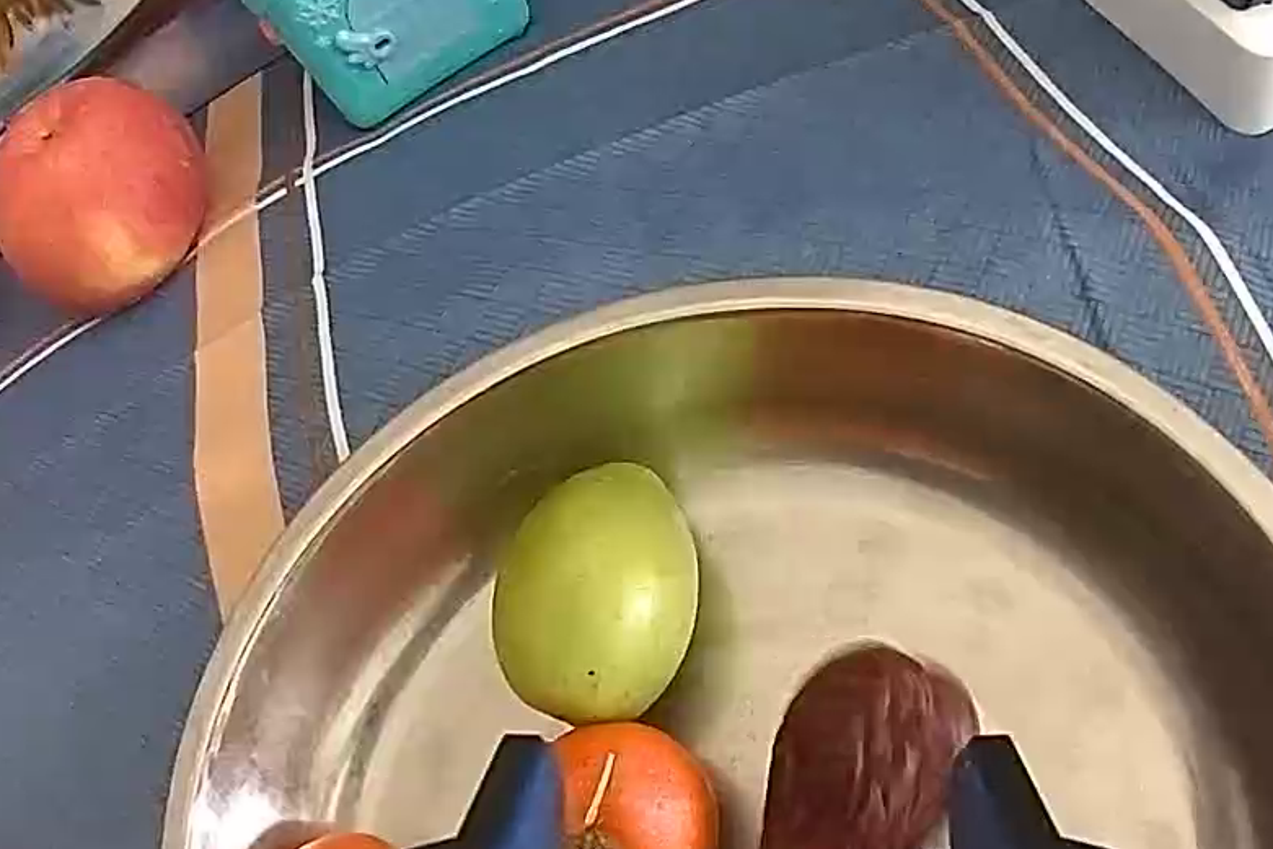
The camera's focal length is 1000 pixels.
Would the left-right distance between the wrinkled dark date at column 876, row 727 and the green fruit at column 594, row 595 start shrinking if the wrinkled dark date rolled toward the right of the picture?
No

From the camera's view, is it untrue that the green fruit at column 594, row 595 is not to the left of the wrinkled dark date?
Yes

